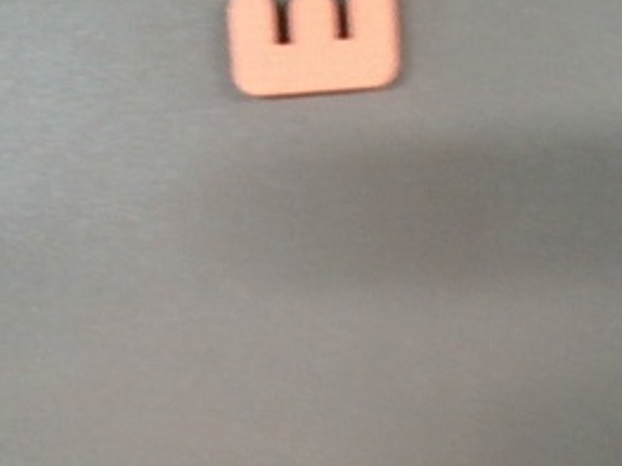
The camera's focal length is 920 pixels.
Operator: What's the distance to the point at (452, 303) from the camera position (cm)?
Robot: 19.3 cm
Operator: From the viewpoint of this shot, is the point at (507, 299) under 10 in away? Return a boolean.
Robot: true
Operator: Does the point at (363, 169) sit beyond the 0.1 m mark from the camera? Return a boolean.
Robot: true
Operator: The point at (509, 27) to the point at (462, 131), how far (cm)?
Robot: 2.2 cm
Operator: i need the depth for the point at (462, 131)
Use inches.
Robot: 7.5 in
